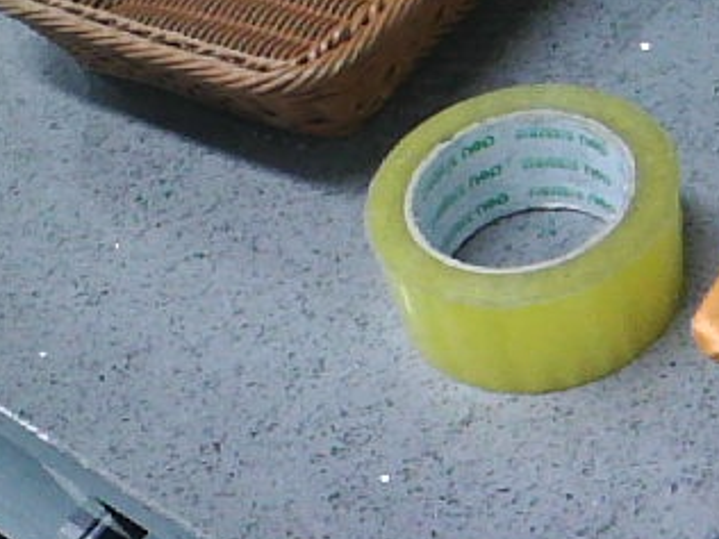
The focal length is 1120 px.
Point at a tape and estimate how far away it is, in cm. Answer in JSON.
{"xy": [551, 324], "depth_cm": 36.7}
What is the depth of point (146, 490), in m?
0.40
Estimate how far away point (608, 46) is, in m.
0.51
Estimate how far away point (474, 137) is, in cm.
41.9
